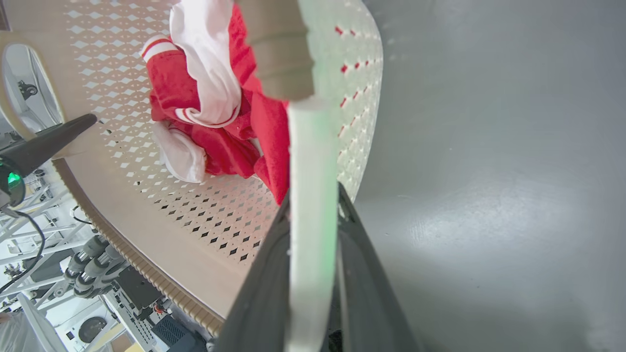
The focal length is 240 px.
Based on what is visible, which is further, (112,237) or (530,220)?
(112,237)

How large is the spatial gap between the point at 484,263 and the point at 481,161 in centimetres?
9.4

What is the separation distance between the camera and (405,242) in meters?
0.237

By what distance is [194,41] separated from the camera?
0.720ft

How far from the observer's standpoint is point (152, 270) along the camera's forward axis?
19.6 centimetres

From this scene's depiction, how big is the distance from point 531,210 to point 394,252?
0.122m

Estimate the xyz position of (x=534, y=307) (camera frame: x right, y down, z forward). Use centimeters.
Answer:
(18.9, 11.4, 19.3)

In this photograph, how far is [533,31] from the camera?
0.138 m

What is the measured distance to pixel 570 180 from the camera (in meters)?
0.151

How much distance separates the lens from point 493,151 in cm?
17.0

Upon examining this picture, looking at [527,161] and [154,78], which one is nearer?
[527,161]

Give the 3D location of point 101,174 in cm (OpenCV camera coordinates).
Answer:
(-23.2, 0.1, 25.9)

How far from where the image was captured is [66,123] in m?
0.234

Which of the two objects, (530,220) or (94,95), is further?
(94,95)

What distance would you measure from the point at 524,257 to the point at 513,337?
9.4 centimetres

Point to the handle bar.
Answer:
(313, 162)

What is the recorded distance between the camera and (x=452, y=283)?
22.8cm

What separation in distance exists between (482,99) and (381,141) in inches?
3.10
